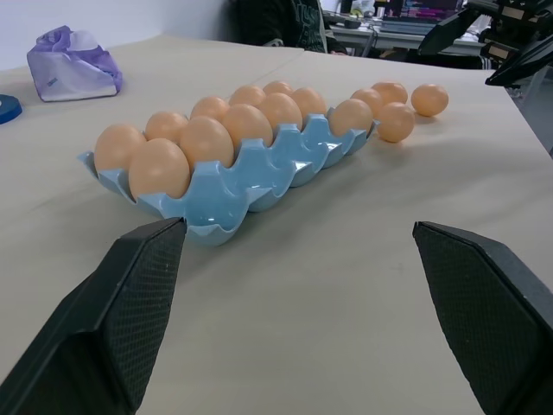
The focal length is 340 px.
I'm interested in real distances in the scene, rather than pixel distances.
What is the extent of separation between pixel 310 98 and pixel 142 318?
0.994 ft

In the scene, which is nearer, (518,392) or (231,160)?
(518,392)

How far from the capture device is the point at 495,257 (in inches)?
2.75

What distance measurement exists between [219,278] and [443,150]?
28.3 centimetres

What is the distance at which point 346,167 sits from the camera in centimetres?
31.8

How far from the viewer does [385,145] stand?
361 millimetres

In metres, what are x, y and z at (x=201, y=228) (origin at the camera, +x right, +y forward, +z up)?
(-0.046, 0.204, -0.012)

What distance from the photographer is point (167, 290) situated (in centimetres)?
8.6

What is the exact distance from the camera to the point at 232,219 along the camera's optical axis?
0.702ft

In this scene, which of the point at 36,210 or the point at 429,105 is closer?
the point at 36,210

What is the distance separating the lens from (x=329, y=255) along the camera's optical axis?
21.6 centimetres

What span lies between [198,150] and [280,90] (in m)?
0.147

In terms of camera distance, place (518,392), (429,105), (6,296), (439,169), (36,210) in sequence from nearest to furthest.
(518,392), (6,296), (36,210), (439,169), (429,105)

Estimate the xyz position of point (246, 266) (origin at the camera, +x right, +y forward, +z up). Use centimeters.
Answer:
(-1.9, 20.6, -3.6)

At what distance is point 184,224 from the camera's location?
10.3cm

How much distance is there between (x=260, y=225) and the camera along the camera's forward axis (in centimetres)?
24.1

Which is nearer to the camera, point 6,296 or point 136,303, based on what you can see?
point 136,303

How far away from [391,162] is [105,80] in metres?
0.387

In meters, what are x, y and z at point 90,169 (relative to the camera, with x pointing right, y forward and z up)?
(-0.132, 0.237, 0.028)

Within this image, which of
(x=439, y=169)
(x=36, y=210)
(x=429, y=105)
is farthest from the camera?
(x=429, y=105)

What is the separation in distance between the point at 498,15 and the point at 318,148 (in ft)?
0.803

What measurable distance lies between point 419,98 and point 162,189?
1.162ft

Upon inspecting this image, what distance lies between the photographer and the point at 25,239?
22.0 centimetres
